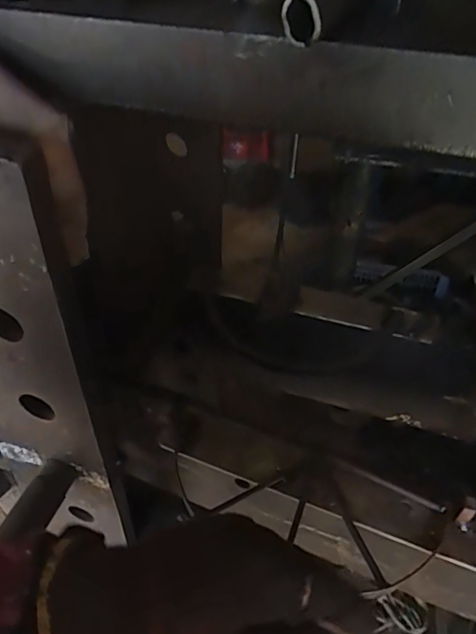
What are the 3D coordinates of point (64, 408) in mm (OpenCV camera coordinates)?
(-141, 74, 405)

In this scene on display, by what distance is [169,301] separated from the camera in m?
0.636

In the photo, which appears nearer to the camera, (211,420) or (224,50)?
(224,50)

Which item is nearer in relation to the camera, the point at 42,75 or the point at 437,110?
the point at 437,110

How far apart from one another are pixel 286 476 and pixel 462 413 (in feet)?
1.077

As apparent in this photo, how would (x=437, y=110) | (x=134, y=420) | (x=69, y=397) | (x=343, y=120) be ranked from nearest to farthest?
(x=437, y=110) < (x=343, y=120) < (x=69, y=397) < (x=134, y=420)

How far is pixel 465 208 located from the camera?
190.7 centimetres

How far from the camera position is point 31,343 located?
1.166 feet

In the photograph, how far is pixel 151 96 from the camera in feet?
0.960

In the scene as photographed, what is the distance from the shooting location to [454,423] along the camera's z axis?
2.143ft

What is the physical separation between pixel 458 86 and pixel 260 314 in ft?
1.213

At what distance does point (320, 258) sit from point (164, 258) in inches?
50.69

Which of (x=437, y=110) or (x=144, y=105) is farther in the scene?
(x=144, y=105)

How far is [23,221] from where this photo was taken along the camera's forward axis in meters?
0.274

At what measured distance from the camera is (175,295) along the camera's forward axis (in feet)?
2.078

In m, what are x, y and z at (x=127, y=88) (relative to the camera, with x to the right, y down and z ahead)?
(-0.063, -0.131, 0.293)

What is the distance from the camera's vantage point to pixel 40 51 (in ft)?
0.963

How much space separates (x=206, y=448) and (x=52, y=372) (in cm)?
14.7

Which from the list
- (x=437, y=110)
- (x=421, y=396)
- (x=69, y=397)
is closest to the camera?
(x=437, y=110)

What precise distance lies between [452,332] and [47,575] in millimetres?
487

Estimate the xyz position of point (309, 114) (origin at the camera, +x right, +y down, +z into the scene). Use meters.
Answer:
(0.040, -0.113, 0.288)

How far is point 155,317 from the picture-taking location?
0.644 m

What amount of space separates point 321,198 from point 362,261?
29.7cm
